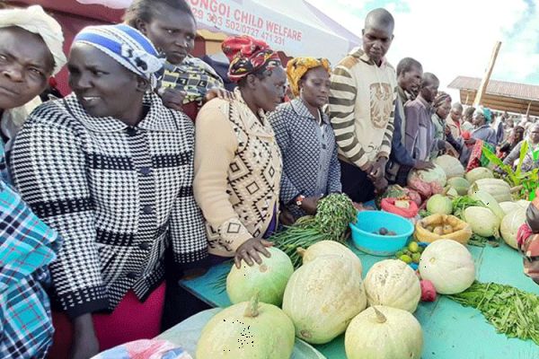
Operator: If I'm looking through this camera, how far away is the green pumpkin @ <260, 279>? Answer in m. Leave out the unit.
Robot: 1.32
Operator: Compare the depth of the red plastic bag @ <398, 210> and the head wrap @ <125, 48>; which is closer to the camera?
Robot: head wrap
Operator: Judging from the image, how far is the green pumpkin @ <260, 279> from the head wrap @ <125, 48>? Answer in m. Leave out the unit.
Robot: 0.78
Operator: The pumpkin @ <323, 298>: more than 0.65 metres from the lens or not?
Robot: yes
